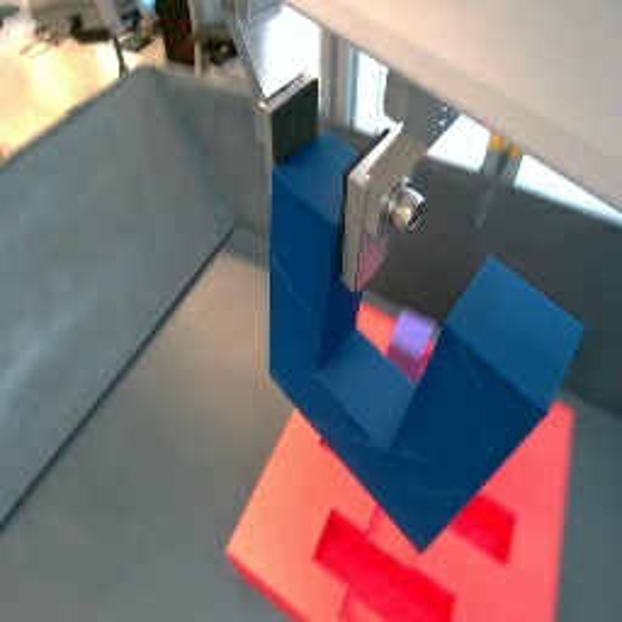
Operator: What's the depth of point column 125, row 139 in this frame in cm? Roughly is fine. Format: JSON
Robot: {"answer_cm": 49}
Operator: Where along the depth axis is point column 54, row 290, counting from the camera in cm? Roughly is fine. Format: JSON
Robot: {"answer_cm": 42}
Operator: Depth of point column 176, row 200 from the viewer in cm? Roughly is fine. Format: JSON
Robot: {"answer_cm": 52}
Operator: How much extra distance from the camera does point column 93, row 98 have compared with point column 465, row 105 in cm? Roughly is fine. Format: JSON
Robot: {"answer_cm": 41}
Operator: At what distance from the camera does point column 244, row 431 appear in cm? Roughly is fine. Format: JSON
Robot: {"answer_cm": 41}
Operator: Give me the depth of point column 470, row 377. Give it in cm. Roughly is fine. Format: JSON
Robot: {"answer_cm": 11}
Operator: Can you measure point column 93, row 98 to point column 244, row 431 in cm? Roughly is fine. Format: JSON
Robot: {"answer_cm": 37}
